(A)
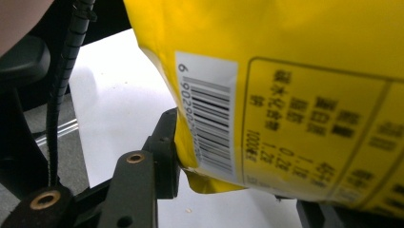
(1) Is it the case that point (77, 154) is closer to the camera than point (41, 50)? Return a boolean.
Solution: false
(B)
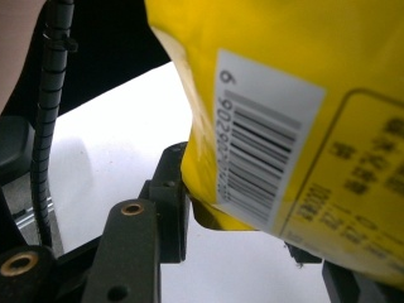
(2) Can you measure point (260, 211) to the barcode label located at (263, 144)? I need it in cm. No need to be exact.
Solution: 2
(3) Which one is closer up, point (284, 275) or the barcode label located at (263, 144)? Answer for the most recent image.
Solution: barcode label located at (263, 144)
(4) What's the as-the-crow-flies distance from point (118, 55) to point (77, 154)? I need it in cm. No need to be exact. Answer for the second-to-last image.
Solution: 89
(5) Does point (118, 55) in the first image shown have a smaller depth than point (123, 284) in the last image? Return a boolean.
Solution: false
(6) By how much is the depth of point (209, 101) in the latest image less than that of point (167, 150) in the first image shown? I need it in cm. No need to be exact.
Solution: 2
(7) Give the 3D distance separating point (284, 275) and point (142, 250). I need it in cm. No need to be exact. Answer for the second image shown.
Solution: 15
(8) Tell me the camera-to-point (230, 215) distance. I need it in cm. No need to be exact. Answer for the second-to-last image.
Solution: 15
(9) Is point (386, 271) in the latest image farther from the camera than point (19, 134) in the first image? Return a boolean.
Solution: false
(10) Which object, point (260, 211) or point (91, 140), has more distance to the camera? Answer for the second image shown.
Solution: point (91, 140)
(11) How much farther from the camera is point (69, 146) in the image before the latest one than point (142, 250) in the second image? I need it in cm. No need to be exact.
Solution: 98
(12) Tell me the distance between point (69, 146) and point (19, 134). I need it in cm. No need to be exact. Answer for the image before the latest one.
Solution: 91
